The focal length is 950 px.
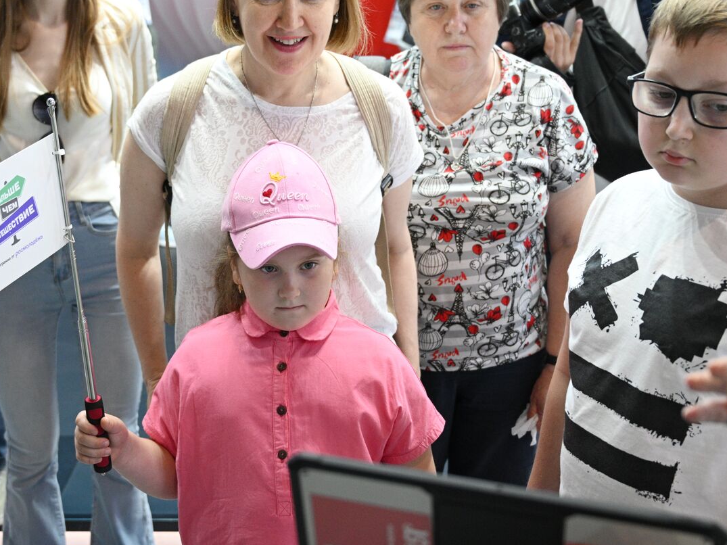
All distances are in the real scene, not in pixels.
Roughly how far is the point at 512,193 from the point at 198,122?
2.38ft

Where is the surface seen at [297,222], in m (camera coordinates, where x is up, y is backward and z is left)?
(0.08, -1.52, 0.10)

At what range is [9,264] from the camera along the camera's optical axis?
5.15ft

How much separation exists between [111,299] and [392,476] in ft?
5.50

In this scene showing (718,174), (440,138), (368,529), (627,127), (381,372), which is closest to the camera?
(368,529)

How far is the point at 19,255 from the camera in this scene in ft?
5.18

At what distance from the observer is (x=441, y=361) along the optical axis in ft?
7.07

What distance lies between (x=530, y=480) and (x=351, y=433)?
0.35 metres

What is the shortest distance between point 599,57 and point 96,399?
163 cm

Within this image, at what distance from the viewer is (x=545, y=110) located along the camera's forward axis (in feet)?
6.88

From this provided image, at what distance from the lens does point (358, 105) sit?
5.68 ft

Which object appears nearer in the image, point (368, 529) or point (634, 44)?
point (368, 529)

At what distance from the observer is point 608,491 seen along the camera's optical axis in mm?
1358

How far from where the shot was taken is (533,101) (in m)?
2.11

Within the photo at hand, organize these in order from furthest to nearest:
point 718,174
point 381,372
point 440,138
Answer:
point 440,138 → point 381,372 → point 718,174

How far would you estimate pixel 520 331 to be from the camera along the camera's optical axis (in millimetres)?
2189

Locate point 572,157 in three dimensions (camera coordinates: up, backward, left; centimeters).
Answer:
(26, -212, -47)

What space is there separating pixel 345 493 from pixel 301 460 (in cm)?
5

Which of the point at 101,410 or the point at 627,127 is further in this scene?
the point at 627,127

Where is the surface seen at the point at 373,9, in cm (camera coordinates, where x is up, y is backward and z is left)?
(85, -304, -3)

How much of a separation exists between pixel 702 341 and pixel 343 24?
0.93 metres

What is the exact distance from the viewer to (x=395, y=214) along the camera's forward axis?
1.85 m

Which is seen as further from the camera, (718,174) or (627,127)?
(627,127)
